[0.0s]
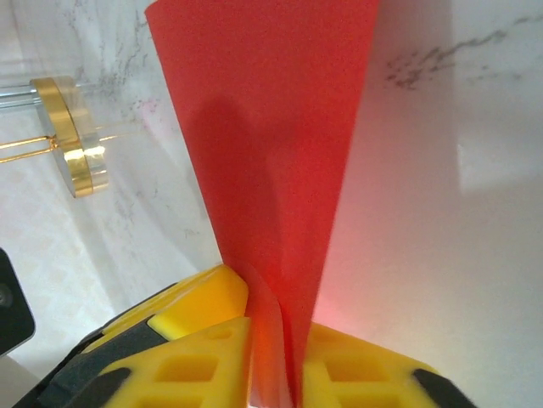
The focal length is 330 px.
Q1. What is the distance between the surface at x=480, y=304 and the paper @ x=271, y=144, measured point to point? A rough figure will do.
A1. around 6 cm

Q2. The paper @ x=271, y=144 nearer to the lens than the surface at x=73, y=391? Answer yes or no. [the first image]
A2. yes

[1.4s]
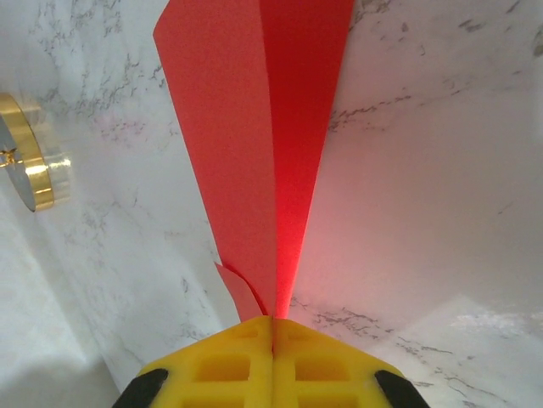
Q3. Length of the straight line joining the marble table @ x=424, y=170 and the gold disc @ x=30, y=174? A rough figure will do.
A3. around 44 cm

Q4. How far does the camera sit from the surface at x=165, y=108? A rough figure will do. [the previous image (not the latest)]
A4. around 16 cm

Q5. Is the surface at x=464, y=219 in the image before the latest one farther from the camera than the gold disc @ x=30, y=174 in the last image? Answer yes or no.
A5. no

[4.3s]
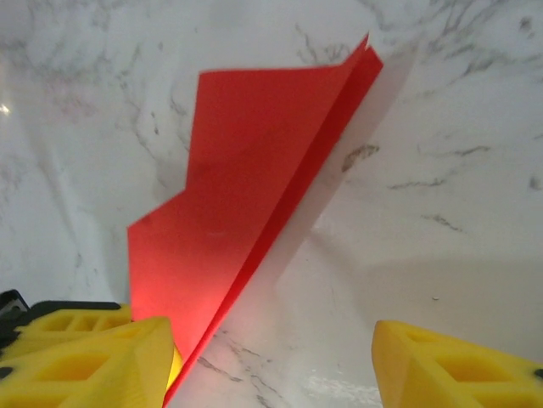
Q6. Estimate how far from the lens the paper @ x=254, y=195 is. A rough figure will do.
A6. around 12 cm

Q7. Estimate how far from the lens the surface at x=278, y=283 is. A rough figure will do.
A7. around 14 cm

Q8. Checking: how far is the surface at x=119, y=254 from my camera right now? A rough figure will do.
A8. around 21 cm

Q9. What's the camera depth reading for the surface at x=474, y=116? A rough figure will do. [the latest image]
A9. around 9 cm

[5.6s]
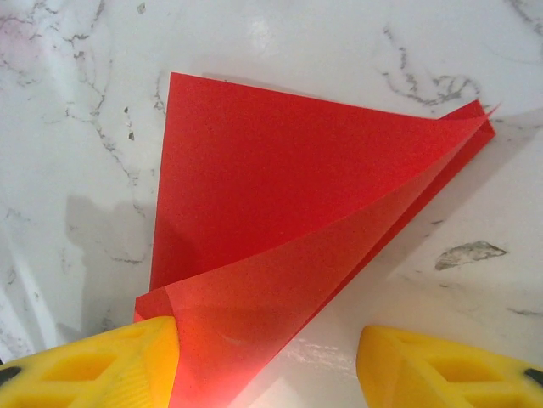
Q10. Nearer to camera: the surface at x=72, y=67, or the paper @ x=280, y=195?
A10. the paper @ x=280, y=195

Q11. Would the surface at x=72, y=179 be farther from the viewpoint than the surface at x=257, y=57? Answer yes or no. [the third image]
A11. yes

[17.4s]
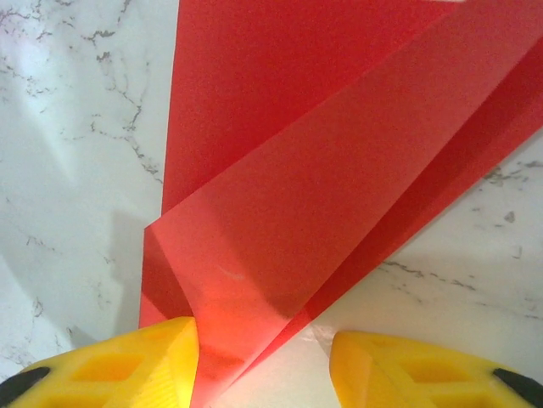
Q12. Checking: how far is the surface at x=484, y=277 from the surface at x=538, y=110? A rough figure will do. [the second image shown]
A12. around 5 cm

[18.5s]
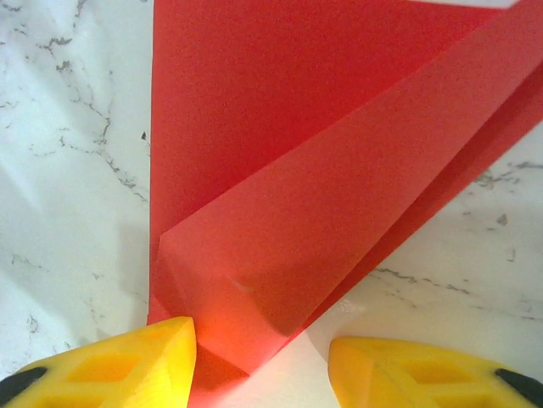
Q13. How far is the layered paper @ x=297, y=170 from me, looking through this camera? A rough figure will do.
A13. around 7 cm

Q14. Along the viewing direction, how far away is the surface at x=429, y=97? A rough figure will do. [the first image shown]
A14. around 6 cm

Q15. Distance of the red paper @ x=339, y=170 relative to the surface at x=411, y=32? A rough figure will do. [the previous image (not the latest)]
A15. around 3 cm

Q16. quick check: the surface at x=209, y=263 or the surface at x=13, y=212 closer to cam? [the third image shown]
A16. the surface at x=209, y=263

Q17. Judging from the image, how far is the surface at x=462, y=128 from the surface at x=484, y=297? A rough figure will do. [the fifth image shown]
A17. around 4 cm

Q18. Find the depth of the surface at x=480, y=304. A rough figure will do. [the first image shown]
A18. around 7 cm

